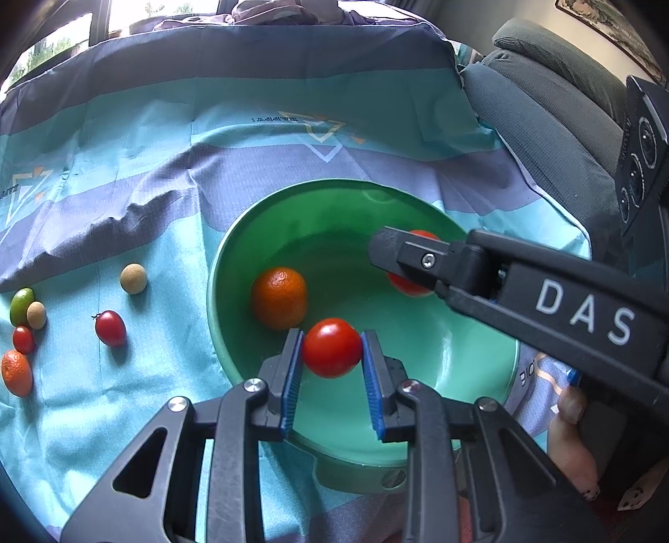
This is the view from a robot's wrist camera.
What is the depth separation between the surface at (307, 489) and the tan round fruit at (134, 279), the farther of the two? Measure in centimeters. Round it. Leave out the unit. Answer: 5
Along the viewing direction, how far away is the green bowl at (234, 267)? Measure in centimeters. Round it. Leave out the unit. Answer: 15
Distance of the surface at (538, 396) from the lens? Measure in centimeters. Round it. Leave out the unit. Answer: 24
